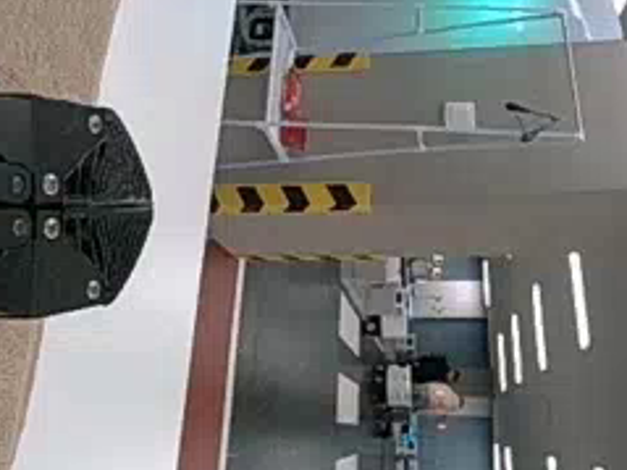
When the point at (465,108) and the point at (316,326) are compared by camera distance, the farther is the point at (316,326).
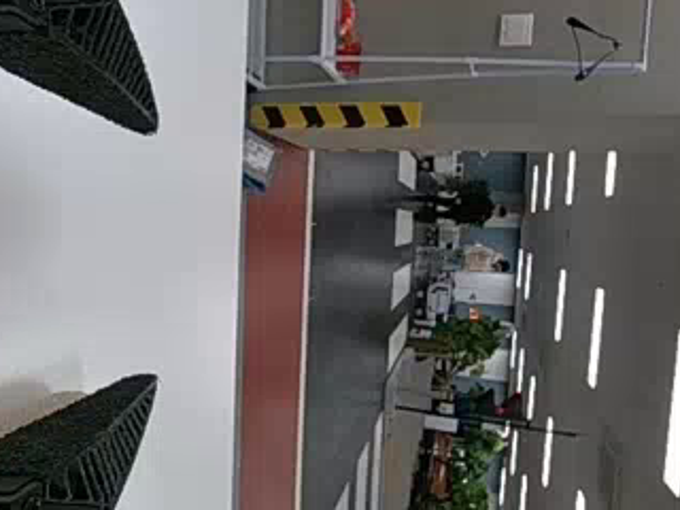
When the point at (640,324) and the point at (591,447) are compared by camera distance, the farther is the point at (591,447).
